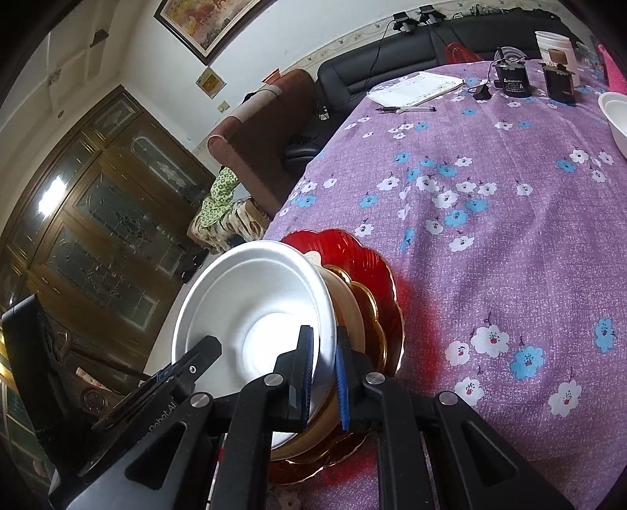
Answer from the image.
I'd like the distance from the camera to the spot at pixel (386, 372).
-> 0.4 feet
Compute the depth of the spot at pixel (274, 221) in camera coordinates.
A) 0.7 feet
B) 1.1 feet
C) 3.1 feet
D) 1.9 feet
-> B
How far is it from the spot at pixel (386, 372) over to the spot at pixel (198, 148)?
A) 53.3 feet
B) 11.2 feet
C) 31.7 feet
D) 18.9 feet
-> B
